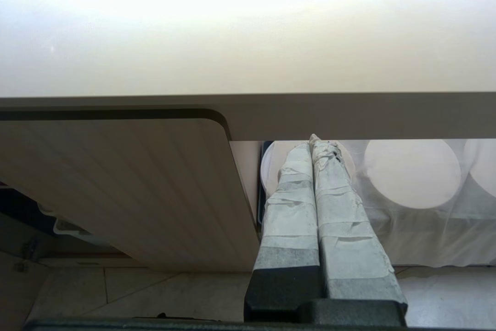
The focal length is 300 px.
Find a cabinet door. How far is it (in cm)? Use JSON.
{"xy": [130, 184], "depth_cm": 49.6}
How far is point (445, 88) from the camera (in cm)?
31.9
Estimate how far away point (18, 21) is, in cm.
39.5
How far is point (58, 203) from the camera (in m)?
0.57
